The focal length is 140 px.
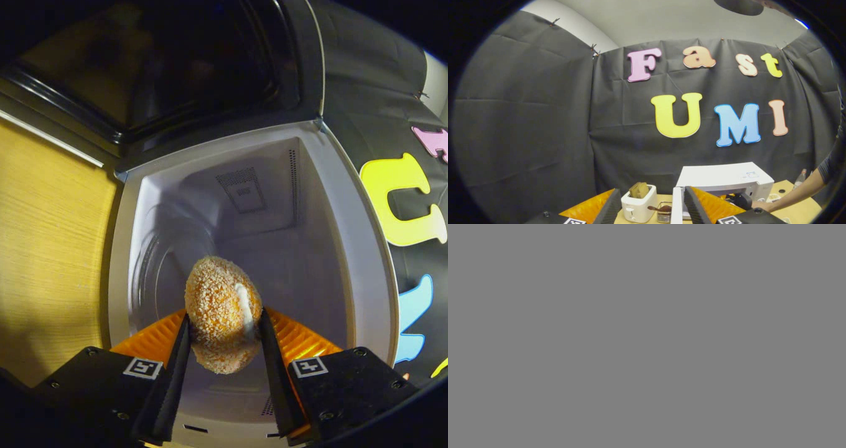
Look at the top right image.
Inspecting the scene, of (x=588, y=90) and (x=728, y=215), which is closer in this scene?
(x=728, y=215)

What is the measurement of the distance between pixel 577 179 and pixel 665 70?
1.055 metres

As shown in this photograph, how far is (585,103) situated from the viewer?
925 mm

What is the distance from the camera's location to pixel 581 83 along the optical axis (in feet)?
2.983

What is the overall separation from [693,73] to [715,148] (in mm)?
610

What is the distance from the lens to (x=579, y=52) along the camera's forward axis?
908 mm

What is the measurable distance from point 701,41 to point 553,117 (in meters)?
1.297

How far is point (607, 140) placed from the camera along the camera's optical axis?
0.894m

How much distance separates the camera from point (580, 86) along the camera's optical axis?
0.893 m

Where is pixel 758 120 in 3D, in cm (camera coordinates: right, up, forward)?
(79.1, -3.3, 72.2)

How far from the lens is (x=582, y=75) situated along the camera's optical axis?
92.1 cm

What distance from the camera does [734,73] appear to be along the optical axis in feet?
2.718

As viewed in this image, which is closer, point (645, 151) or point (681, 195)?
point (681, 195)

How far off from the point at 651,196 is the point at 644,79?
0.854 meters

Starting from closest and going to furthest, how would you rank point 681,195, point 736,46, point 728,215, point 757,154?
point 728,215, point 681,195, point 757,154, point 736,46

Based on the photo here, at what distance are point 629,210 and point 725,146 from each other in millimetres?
723

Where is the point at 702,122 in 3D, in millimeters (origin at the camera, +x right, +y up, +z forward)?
(358, -70, 816)

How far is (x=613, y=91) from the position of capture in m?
0.986

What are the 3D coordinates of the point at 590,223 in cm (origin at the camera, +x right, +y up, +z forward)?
(-4.4, -8.8, 5.8)

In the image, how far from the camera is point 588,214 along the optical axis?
6.9 centimetres

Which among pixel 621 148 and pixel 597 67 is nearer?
pixel 621 148

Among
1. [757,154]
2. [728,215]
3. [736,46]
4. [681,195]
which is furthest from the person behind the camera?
[736,46]

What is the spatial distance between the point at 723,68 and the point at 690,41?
1.366ft
